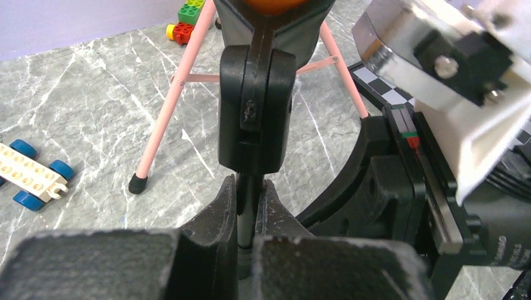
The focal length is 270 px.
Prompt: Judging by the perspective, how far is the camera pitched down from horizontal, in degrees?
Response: 56

